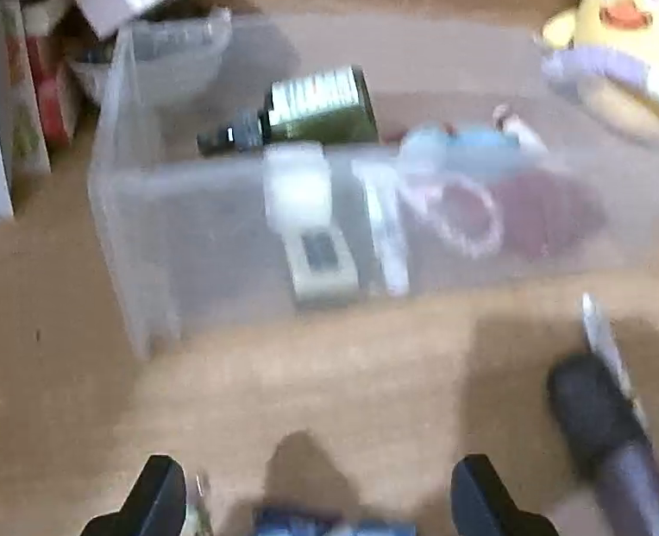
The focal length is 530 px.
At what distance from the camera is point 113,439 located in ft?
0.54

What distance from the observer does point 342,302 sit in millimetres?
213

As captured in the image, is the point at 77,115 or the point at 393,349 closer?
the point at 393,349

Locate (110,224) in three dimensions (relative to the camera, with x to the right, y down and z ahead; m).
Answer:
(-0.064, -0.014, 0.147)

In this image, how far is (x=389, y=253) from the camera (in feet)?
0.65

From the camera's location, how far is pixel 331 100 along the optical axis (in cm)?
25.6

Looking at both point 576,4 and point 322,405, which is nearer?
point 322,405

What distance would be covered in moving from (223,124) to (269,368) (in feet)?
0.56

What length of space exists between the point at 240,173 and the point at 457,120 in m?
0.23

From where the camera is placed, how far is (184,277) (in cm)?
17.5

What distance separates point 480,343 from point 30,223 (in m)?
0.23

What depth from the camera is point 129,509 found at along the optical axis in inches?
3.34

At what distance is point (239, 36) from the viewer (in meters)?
0.27

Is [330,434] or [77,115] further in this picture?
[77,115]

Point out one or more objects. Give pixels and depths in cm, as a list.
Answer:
- dark green bottle (310,110): 25.7 cm

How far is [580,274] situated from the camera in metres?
0.24

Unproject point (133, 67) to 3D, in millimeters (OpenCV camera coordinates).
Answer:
(-99, -106, 248)

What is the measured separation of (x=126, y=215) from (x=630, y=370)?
208mm
